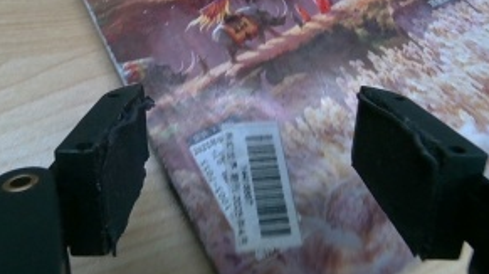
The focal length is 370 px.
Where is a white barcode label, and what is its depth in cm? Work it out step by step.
Location: (266, 224)
Edge pixels: (253, 123), (268, 248)
Size in the image = sqrt((268 - 253)^2 + (248 - 123)^2) = 126 px
Actual size ≈ 4.1 cm
Depth = focal length * actual size / size in the image = 370 * 4.1 / 126 = 12.0 cm
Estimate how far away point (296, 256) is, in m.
0.106
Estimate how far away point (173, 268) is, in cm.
10.5
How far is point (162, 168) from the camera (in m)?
0.120
